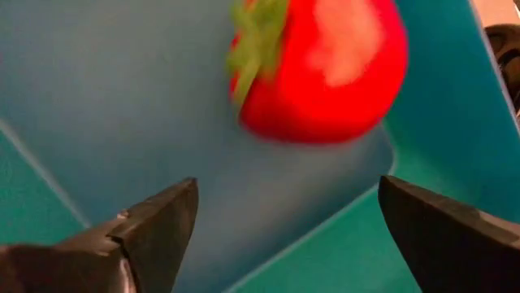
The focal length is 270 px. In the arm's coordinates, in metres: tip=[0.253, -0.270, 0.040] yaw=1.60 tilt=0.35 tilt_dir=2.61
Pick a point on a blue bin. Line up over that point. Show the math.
Blue bin: pixel (122, 98)
Spot straight below the gripper: (265, 175)
Offset right in the image ≈ -0.073 m
Offset up in the image ≈ 0.042 m
Image right, in the arm's axes = (cos(yaw), sin(yaw)) = (cos(1.60), sin(1.60)) = (-0.029, 1.000)
Image up, in the arm's axes = (-sin(yaw), cos(yaw)) = (-1.000, -0.029)
Move = offset right × image right + offset up × image up = -0.073 × (-0.029, 1.000) + 0.042 × (-1.000, -0.029) = (-0.040, -0.074) m
Goal = tip + move = (0.253, -0.270) + (-0.040, -0.074) = (0.213, -0.344) m
Distance to move = √((-0.040)² + (-0.074)²) = 0.084 m
Already lined up (within 0.02 m)? 0.084 ≥ 0.02, so no
